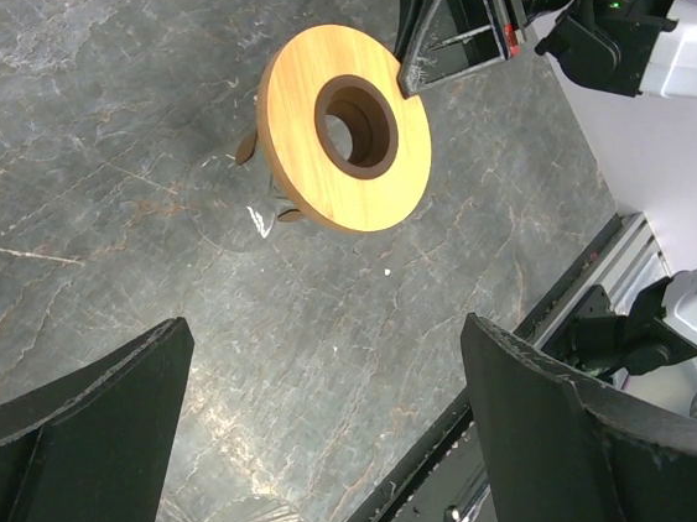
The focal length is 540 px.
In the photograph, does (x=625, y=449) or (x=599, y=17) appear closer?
(x=625, y=449)

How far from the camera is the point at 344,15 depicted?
55.8 centimetres

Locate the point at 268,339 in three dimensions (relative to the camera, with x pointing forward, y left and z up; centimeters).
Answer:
(44.0, 6.7, -6.5)

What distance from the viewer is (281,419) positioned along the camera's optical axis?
434mm

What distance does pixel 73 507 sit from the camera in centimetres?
8.0

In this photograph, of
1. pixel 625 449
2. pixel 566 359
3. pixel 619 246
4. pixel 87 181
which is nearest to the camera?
pixel 625 449

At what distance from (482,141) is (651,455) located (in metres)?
0.63

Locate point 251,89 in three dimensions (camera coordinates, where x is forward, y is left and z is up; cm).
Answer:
(47.4, 8.7, 15.3)

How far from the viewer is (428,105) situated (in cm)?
61.0

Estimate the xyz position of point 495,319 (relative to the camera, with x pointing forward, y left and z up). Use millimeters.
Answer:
(612, -166, -67)

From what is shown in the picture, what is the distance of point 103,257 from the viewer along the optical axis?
14.72 inches

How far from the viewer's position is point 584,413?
0.08 meters

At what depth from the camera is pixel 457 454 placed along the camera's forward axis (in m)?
0.54

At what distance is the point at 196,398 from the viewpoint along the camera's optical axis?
1.297 feet

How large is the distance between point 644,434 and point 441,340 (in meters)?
0.49

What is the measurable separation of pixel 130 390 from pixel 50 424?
28mm

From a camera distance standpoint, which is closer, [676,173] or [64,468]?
[64,468]

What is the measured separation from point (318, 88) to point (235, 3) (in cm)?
25.1

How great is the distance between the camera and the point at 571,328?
0.68m

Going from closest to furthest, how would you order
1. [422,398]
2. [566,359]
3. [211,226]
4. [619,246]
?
[211,226] < [422,398] < [566,359] < [619,246]

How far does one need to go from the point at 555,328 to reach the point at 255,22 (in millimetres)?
493

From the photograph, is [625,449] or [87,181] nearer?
[625,449]

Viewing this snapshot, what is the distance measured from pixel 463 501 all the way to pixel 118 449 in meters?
0.50
